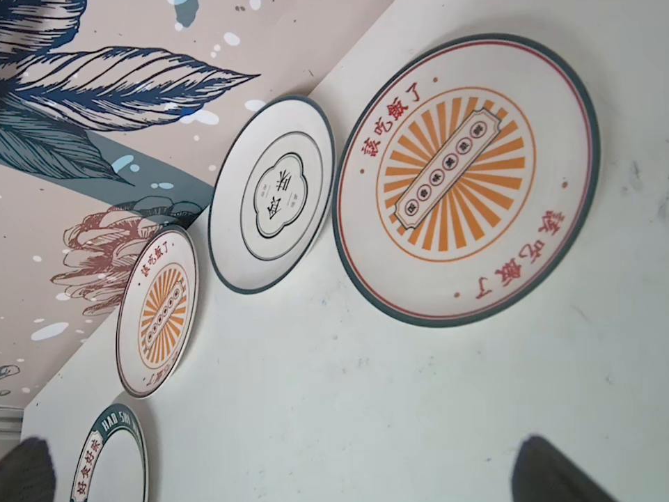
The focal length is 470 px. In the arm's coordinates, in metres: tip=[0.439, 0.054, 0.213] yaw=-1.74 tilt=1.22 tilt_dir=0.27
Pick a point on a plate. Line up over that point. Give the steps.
Plate: at (469, 159)
Where the gripper would land: (618, 477)
Gap right in the picture: about -0.024 m
Gap up in the picture: about 0.166 m
Picture right, in the arm's axes = (cos(yaw), sin(yaw)) = (cos(-1.74), sin(-1.74)) = (-0.168, -0.986)
Picture up, in the arm's axes = (-sin(yaw), cos(yaw)) = (0.986, -0.168)
Move = gap right * picture right + gap up * picture up = -0.024 * (-0.168, -0.986) + 0.166 * (0.986, -0.168) = (0.168, -0.004) m
Goal = tip + move = (0.439, 0.054) + (0.168, -0.004) = (0.607, 0.050) m
Distance to move = sqrt(0.168^2 + (-0.004)^2) = 0.168 m
Lined up already (within 0.02 m)? 0.168 >= 0.02, so no
